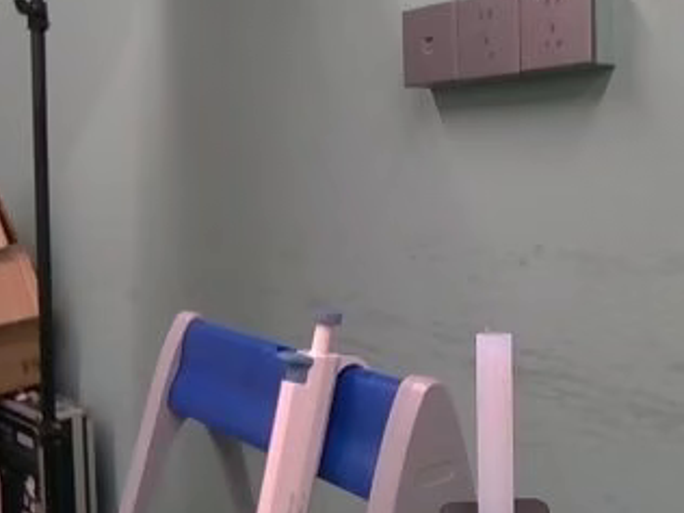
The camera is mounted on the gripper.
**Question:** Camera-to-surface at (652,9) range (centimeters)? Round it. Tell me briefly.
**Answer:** About 74cm.

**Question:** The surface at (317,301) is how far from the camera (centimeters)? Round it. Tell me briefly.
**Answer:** 117cm or so.

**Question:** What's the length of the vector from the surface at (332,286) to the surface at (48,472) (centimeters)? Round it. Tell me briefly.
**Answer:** My estimate is 48cm.

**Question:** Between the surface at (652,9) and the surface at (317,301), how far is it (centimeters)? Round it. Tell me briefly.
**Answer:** That's roughly 61cm.

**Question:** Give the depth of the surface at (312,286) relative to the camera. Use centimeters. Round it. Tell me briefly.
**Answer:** I'd say 118cm.

